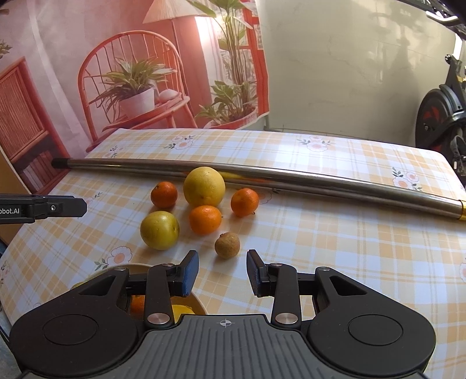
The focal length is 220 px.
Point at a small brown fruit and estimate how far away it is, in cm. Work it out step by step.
Location: (227, 245)
Edge pixels: (223, 233), (231, 257)
Span in pixels = sqrt((231 - 223)^2 + (257 - 233)^2) = 25 px
Real span: about 2.7 cm
Distance = focal length * real span / span in pixels = 220 * 2.7 / 25 = 23.8 cm
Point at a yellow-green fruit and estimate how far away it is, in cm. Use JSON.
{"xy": [159, 229], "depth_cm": 23.7}
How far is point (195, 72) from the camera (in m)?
0.78
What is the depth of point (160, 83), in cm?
71.6
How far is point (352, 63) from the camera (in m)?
0.87
